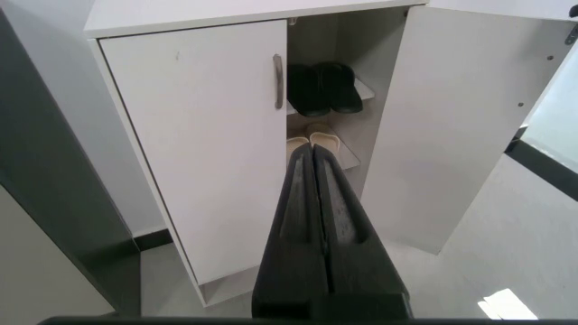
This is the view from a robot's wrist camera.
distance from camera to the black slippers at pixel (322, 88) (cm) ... 59.4
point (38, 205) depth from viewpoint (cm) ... 44.8
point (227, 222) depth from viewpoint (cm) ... 63.2
